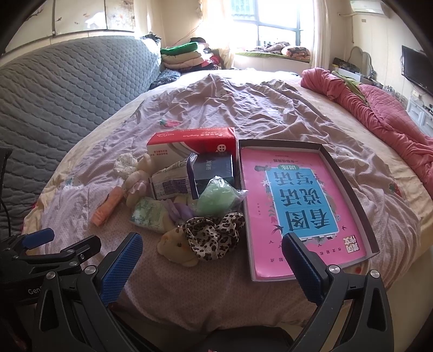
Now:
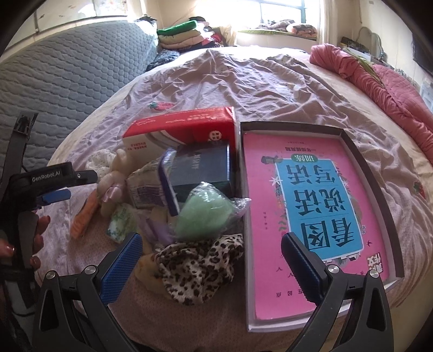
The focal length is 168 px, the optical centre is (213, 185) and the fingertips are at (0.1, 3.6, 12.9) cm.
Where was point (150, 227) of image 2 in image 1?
[176, 208]
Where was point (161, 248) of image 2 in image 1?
[185, 221]
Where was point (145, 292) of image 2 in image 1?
[165, 264]
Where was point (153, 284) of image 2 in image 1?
[175, 253]
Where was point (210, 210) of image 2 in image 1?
[222, 193]
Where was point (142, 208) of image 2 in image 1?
[164, 199]
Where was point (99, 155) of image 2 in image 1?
[126, 157]
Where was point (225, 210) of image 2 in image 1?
[231, 194]
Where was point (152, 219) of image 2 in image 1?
[178, 202]
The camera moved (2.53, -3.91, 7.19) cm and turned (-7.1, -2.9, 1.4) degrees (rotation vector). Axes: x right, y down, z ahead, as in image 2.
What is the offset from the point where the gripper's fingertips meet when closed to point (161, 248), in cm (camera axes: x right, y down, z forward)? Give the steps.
Same point in image 1: (185, 221)
Lens distortion: too large to triangulate
Estimated depth ≈ 16.0 cm
Right of the camera ≈ -5.5 cm
Down from the camera ≈ 6.6 cm
Offset = (right, down, depth) - fingertips = (-5.5, 6.6, 16.0) - (0.1, 3.6, 12.9) = (-5.6, 3.0, 3.1) cm
Would closing now pinch that exact spot? no
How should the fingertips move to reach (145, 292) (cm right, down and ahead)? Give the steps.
Same point in image 1: (165, 264)
Lens distortion: too large to triangulate
Estimated depth ≈ 15.4 cm
Right of the camera ≈ -8.0 cm
Down from the camera ≈ 12.5 cm
Offset = (right, down, depth) - fingertips = (-8.0, 12.5, 15.4) - (0.1, 3.6, 12.9) = (-8.1, 8.9, 2.5) cm
Would closing now pinch that exact spot? no
